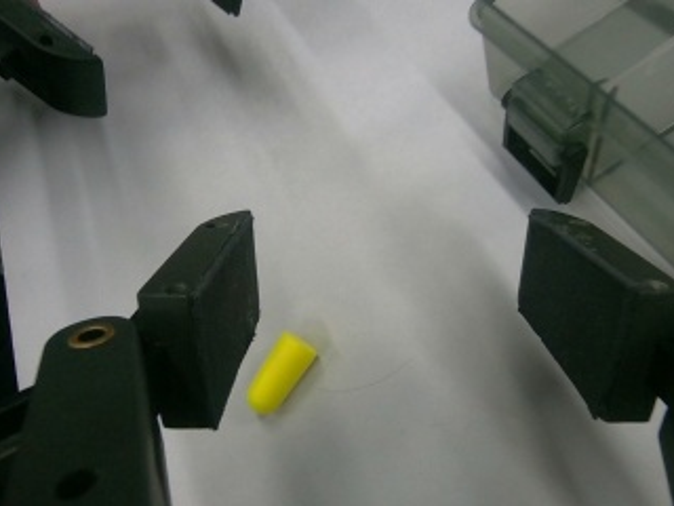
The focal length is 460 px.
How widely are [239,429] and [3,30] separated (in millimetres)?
123

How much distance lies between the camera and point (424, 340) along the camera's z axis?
0.132m

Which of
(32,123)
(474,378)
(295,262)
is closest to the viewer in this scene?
(474,378)

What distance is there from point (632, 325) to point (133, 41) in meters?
0.267

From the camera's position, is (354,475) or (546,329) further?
(354,475)

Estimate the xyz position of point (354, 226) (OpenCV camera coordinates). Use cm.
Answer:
(0.6, -0.9, 15.5)

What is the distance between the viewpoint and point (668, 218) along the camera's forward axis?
100 millimetres

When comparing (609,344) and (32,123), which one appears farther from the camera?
(32,123)

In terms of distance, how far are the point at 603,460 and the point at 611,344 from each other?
0.180 feet

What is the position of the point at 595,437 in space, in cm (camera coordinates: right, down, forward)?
(6.3, 4.5, 10.8)

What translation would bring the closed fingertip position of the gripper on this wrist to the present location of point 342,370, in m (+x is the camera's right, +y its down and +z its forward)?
(-0.012, 0.029, 0.026)

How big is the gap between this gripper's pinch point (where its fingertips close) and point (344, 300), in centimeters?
3.7

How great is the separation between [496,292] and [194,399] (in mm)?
89

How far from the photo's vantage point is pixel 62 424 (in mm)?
55

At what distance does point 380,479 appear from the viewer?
0.401 feet

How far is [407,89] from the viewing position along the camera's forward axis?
0.169m

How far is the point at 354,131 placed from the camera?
17.0 centimetres

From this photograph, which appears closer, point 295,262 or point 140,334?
point 140,334

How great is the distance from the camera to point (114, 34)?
10.09 inches

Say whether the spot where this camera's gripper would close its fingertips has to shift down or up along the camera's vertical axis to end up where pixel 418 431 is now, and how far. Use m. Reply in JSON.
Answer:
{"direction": "down", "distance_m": 0.042}

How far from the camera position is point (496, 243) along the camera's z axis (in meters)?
0.135

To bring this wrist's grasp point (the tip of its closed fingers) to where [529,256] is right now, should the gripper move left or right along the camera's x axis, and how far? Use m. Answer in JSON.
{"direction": "right", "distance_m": 0.027}

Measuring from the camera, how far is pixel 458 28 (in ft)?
0.561

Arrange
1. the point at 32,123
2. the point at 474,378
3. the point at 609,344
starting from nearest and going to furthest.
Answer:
the point at 609,344 → the point at 474,378 → the point at 32,123

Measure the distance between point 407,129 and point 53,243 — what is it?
0.532 ft

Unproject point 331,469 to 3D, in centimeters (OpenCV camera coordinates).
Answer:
(-0.1, 6.1, 12.8)

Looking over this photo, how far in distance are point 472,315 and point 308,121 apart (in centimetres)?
9.9
